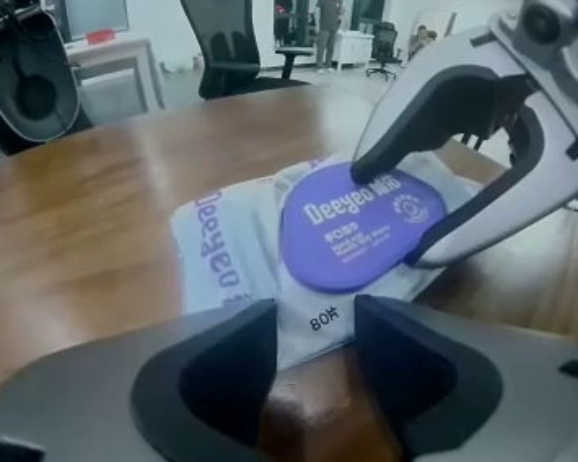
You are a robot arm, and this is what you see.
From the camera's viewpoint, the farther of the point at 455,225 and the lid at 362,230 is the lid at 362,230.
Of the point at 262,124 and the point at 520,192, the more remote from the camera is the point at 262,124.
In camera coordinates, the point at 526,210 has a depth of 68 millimeters.
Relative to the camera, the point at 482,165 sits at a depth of 230 millimeters.
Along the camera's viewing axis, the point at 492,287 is 143 millimeters out.
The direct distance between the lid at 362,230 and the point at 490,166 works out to 243 millimeters.
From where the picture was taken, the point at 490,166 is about 227 millimeters away.
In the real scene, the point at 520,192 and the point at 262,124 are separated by 277 millimeters, point to point.
